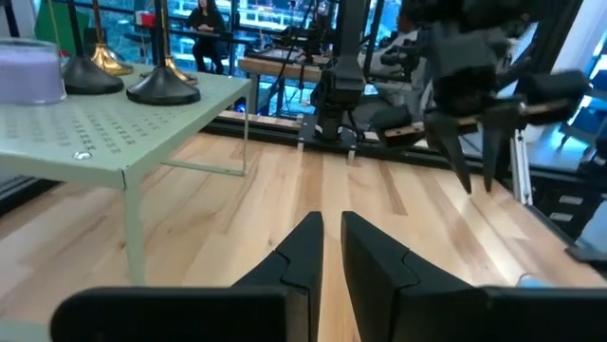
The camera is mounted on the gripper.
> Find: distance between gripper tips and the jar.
272 mm
